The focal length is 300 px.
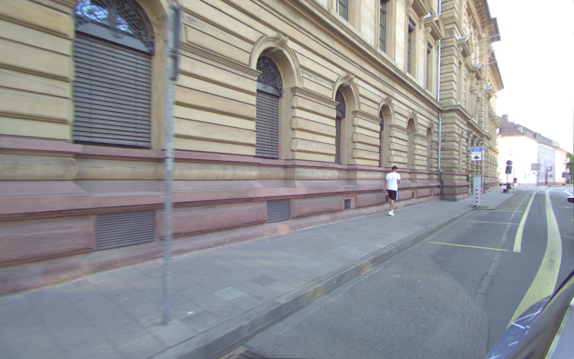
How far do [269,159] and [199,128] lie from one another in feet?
7.37

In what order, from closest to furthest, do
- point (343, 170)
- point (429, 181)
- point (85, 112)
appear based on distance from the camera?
point (85, 112) → point (343, 170) → point (429, 181)

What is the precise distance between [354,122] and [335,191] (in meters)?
2.79

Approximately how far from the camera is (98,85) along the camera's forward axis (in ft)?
15.1

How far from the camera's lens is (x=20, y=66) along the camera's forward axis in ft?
11.6

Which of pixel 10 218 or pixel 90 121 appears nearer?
pixel 10 218

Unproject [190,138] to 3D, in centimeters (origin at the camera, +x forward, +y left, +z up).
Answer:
(535, 168, 64)

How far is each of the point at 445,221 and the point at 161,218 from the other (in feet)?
29.7

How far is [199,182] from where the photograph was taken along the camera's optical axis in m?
5.41

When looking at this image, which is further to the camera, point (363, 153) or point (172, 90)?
point (363, 153)

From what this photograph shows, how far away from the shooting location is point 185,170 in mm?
5174

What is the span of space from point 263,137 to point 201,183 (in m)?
2.47

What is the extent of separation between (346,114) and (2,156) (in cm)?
909

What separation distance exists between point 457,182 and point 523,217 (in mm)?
7154

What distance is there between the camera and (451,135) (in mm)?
18651

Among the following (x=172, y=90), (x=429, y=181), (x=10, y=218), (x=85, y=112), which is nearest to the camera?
(x=172, y=90)

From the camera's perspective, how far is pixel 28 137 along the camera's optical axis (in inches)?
143

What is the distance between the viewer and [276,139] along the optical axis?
7.77 metres

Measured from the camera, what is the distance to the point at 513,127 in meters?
69.1

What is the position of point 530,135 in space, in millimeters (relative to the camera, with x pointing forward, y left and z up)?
(68752, -57368, 9118)

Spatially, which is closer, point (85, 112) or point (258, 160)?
point (85, 112)

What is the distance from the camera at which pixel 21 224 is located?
11.4 ft

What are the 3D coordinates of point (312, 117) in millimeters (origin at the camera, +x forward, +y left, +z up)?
(8222, -818, 1562)
